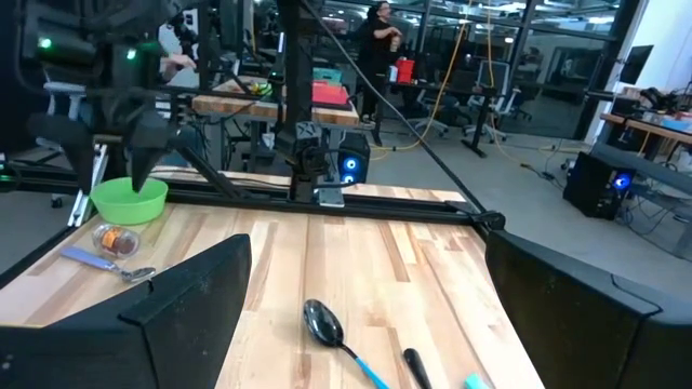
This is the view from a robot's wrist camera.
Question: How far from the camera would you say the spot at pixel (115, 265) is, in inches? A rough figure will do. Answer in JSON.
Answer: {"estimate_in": 20}

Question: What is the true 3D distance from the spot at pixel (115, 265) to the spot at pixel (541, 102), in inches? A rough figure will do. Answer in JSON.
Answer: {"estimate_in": 218}

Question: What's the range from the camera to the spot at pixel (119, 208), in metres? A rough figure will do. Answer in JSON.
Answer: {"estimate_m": 0.58}

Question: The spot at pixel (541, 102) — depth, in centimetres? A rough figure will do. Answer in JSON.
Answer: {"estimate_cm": 490}

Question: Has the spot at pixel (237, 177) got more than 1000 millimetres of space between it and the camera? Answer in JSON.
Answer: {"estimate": false}

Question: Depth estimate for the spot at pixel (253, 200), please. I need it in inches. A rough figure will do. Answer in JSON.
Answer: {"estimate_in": 28}

